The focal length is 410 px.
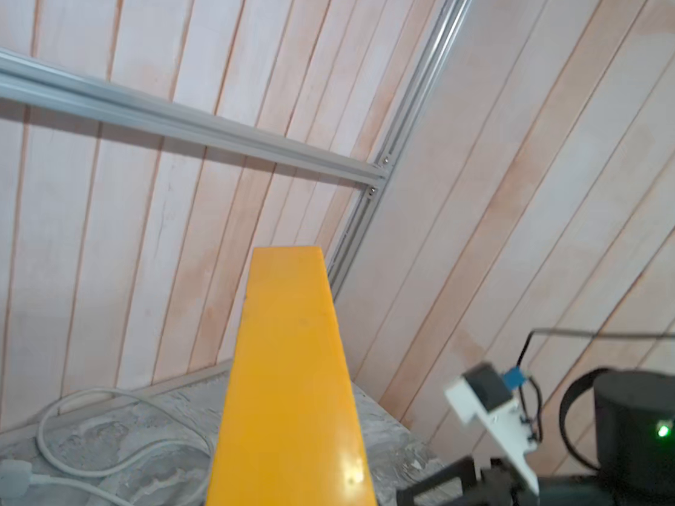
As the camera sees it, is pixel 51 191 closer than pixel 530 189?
Yes

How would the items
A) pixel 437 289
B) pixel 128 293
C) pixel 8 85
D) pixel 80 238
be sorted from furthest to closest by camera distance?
1. pixel 437 289
2. pixel 128 293
3. pixel 80 238
4. pixel 8 85

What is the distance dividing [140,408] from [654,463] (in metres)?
0.542

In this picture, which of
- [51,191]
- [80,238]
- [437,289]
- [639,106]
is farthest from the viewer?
[437,289]

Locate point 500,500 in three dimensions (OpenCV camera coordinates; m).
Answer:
(0.110, 0.159, 0.284)

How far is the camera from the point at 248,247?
0.646 meters

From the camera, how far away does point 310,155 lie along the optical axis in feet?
2.066

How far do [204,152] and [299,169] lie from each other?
0.191 metres

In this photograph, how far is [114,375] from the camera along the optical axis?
20.59 inches

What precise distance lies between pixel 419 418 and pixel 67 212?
2.338 feet

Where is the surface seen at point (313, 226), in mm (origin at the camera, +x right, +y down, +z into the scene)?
(-50, -45, 768)

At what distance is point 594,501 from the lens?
0.964ft

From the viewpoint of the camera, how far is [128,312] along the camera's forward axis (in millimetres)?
503

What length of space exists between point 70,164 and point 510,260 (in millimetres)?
679

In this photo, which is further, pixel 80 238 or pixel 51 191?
pixel 80 238

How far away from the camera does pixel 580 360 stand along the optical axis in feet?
2.316

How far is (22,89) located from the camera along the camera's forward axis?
0.283m

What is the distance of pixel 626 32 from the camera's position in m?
0.676

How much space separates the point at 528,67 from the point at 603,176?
8.04 inches

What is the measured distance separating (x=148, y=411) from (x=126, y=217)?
0.853 ft

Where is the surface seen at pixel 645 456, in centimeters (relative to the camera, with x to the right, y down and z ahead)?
(19.6, 12.4, 28.2)

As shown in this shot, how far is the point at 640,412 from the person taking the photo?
0.281 metres

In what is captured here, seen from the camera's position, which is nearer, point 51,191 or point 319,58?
point 51,191
